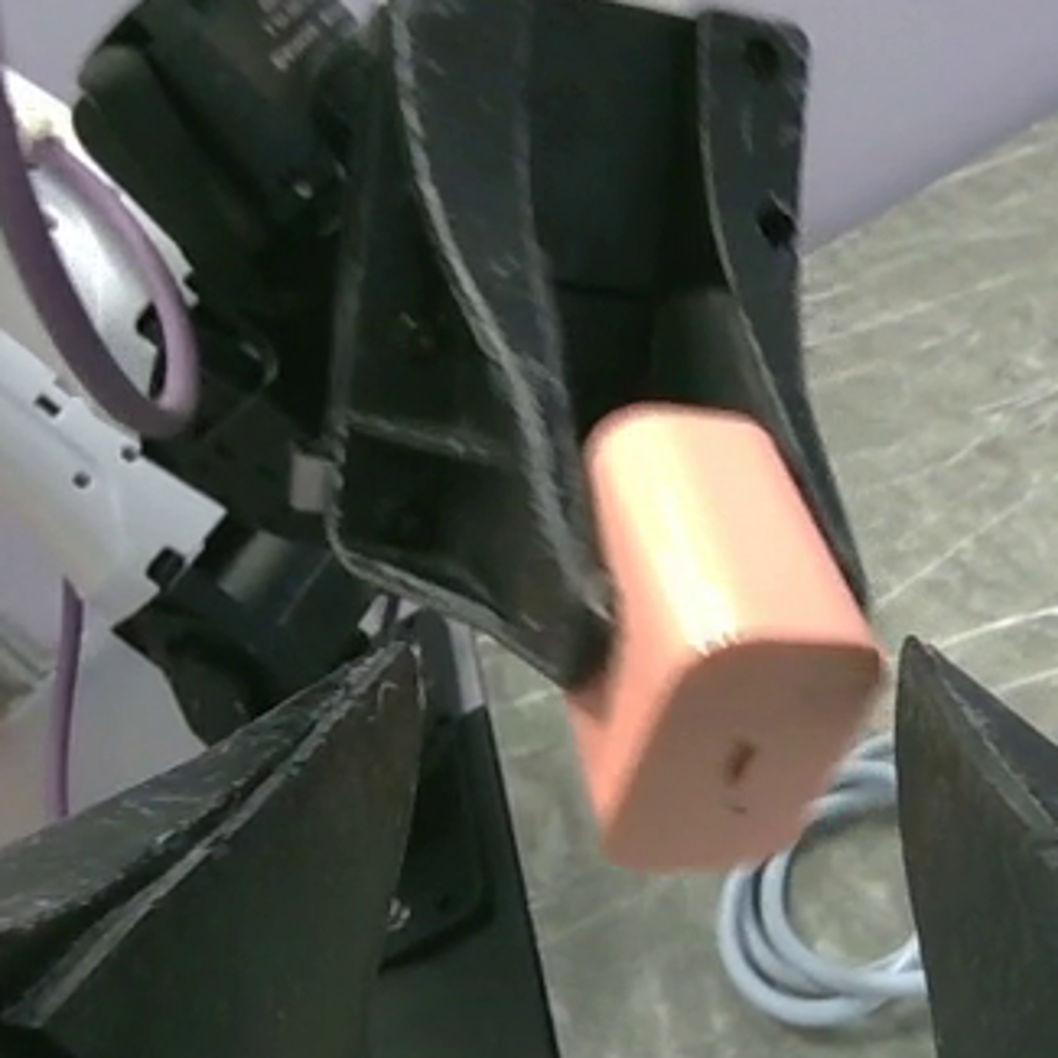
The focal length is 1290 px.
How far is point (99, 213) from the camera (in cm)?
32.7
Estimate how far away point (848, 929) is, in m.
0.400
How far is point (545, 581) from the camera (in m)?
0.162
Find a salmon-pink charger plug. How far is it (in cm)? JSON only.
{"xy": [724, 708], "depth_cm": 14.4}
